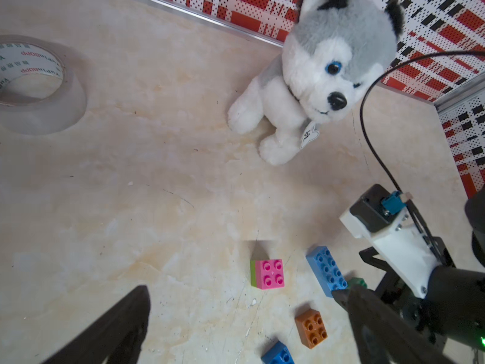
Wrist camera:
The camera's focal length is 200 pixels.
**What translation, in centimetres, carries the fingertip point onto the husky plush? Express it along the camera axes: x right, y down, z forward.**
(6.5, -14.2, 13.3)

